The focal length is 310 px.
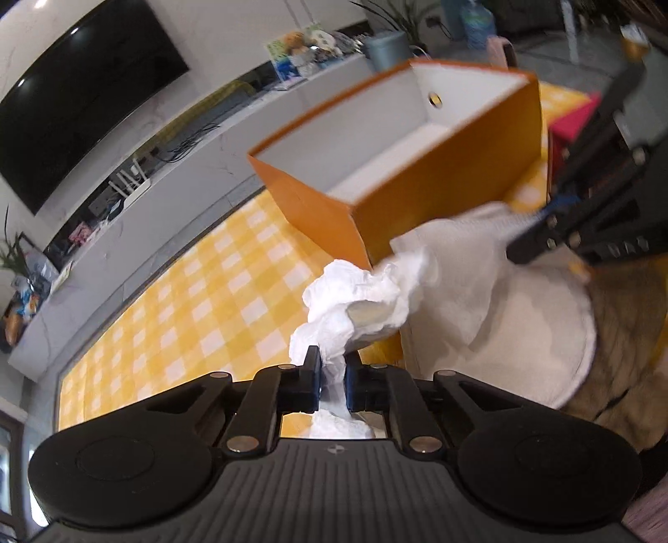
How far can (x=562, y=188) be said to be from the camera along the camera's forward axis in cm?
14.2

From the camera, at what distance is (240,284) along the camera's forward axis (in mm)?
375

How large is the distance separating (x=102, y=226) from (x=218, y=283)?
4.937ft

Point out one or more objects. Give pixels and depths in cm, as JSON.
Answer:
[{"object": "crumpled white tissue", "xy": [359, 293], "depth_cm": 13.6}, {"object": "cloth", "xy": [480, 267], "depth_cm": 18.7}]

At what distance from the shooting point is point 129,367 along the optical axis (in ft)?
1.206

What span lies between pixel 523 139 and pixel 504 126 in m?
0.055

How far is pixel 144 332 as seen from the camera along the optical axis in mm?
401

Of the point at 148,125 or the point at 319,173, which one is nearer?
the point at 319,173

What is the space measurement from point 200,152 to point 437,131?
1298 millimetres

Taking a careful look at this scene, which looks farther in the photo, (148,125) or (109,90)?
(148,125)

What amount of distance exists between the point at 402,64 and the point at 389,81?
1.56 inches

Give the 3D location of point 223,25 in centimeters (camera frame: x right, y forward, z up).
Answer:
(-57.8, 116.0, 133.0)

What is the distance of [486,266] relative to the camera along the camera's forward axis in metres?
0.187

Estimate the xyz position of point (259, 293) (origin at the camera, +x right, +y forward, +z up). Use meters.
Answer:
(-0.085, 0.351, -0.018)

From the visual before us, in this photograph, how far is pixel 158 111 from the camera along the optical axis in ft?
4.214

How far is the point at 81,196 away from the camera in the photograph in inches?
50.56

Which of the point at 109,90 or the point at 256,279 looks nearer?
the point at 256,279

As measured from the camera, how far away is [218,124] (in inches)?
58.04
